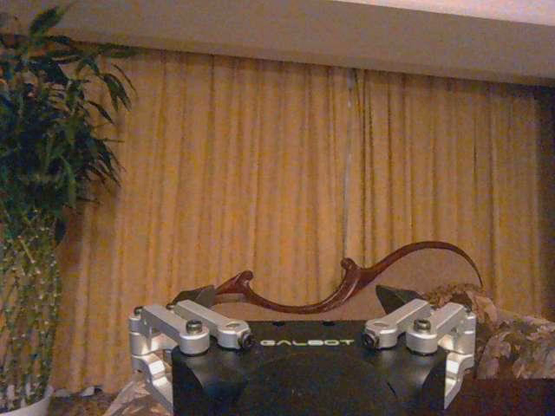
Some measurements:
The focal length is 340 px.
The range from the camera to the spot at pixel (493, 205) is 2.59 m.
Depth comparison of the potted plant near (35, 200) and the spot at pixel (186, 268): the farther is the spot at pixel (186, 268).
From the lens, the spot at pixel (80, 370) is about 2.14 m away.
